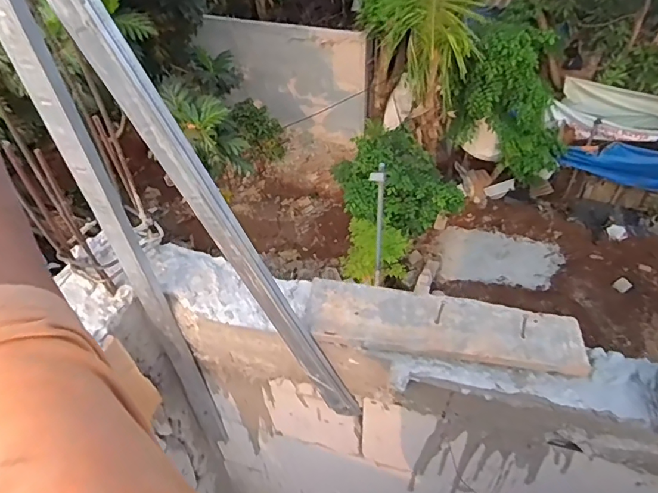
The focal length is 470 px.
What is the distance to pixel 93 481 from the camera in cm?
15.5

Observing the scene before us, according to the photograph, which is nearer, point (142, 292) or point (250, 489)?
point (142, 292)

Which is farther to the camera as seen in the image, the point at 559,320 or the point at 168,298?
the point at 168,298

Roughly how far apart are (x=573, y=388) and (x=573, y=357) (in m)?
0.04

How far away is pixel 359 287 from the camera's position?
58.9cm

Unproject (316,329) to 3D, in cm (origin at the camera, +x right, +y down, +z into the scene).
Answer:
(-1.4, 9.7, 54.4)

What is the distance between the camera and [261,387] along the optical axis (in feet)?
2.36

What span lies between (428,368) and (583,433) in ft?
0.64

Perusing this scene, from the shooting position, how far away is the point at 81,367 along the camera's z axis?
0.18 m

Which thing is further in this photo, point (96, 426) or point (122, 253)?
point (122, 253)

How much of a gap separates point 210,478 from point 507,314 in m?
0.76

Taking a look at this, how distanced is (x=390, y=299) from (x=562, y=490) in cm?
38.1

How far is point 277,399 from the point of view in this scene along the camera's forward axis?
728mm

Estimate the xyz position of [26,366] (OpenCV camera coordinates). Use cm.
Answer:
(-10.4, 4.1, 16.1)

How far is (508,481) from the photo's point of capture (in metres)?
0.69

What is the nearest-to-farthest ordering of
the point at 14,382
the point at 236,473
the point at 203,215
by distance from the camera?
1. the point at 14,382
2. the point at 203,215
3. the point at 236,473

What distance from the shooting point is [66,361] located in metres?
0.17

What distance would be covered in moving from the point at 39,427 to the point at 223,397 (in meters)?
0.67

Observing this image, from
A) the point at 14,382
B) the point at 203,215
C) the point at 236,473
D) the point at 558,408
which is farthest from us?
the point at 236,473

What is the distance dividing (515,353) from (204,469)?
72.7 cm

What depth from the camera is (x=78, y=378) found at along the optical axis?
0.17 m

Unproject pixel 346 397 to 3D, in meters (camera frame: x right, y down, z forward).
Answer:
(0.024, 0.207, 0.637)

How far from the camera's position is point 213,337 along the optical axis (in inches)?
24.97
